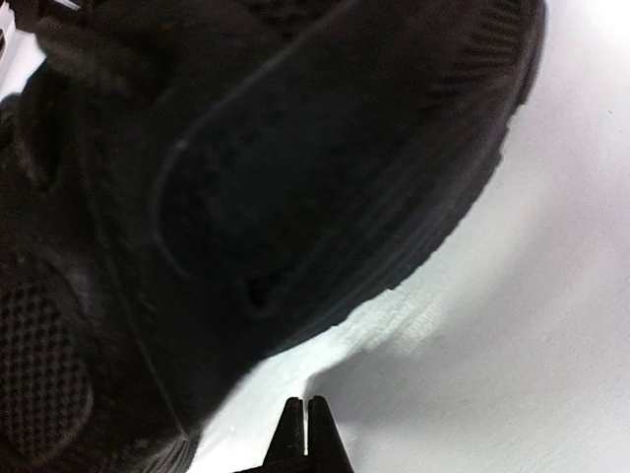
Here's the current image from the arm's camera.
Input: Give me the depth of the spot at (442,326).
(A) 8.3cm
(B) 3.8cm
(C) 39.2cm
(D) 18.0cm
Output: A
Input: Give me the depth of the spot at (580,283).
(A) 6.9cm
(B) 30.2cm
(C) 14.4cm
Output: A
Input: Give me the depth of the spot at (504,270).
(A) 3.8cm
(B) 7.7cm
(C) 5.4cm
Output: B
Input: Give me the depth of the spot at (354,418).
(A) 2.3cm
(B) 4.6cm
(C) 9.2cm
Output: C
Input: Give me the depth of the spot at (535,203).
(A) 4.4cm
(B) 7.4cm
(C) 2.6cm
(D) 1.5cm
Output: B
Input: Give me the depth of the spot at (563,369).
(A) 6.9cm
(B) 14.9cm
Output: A
